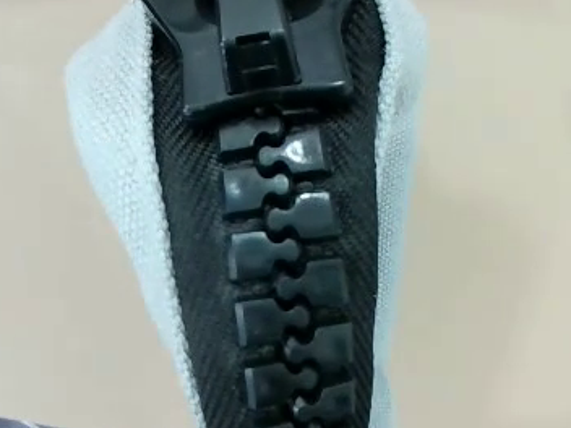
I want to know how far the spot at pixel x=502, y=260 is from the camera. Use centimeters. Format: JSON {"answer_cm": 37.5}
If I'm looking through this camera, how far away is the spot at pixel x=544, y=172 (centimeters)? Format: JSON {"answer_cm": 35.7}
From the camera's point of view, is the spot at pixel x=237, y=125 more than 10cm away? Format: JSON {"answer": false}
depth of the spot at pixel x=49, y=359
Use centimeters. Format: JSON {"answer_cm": 41.6}
